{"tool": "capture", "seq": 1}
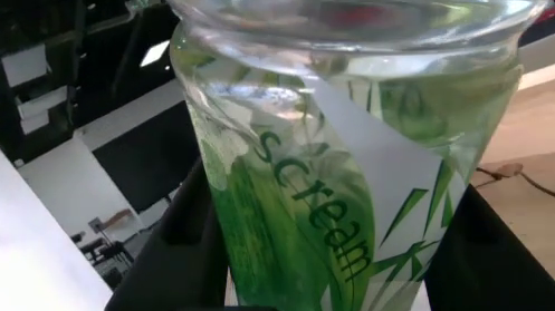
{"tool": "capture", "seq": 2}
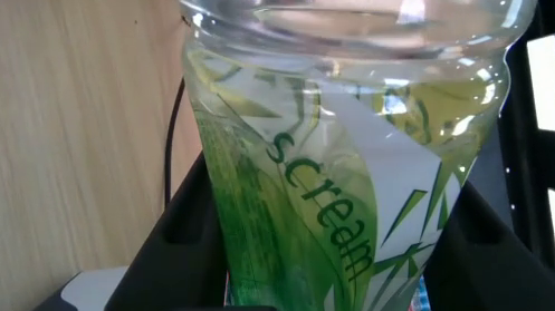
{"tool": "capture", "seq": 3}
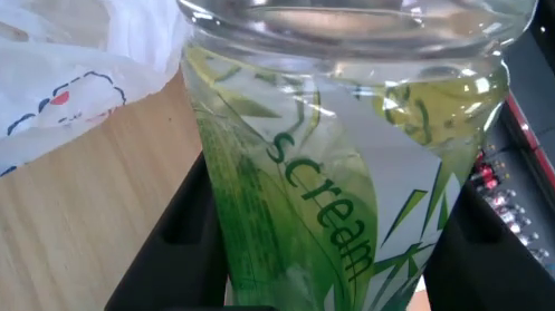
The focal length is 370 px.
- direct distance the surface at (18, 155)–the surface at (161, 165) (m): 0.16
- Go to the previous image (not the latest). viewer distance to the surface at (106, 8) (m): 0.27
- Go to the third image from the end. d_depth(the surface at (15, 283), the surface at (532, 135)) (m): 2.33
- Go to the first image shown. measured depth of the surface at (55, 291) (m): 2.99
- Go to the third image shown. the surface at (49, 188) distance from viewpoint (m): 0.23
